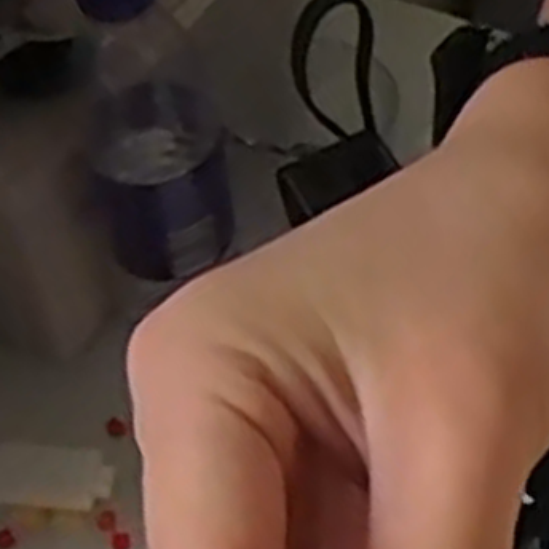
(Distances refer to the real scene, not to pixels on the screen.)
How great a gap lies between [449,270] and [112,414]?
41.5 centimetres

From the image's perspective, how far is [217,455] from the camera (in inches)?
6.88

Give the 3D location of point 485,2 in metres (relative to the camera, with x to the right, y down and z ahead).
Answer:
(0.236, -0.302, 1.323)

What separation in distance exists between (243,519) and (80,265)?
0.431m

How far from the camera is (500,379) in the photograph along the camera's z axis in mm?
188

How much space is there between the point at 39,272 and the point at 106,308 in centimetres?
4.7

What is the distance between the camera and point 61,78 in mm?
530

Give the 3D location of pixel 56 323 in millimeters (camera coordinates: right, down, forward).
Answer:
(-108, 24, 608)

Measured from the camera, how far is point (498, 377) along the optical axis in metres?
0.188

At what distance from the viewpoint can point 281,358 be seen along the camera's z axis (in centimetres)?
18.7

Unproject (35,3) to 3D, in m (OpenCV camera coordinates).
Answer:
(-0.105, -0.119, 0.526)

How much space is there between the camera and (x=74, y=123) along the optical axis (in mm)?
540

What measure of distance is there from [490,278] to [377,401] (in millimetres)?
28

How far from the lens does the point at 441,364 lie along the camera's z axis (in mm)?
187

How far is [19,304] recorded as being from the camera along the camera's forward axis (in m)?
0.594

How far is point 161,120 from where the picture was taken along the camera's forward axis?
1.833 ft
